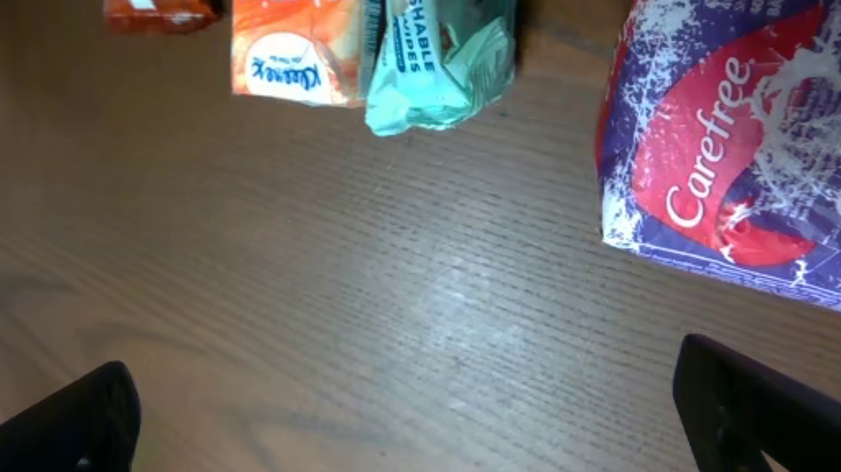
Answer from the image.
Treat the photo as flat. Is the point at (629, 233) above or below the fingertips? above
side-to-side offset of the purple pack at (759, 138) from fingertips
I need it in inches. 3.3 inches to the right
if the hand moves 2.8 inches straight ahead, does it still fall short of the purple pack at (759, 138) nope
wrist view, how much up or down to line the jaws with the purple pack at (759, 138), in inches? 1.3 inches up
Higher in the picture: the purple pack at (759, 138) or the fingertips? the purple pack at (759, 138)
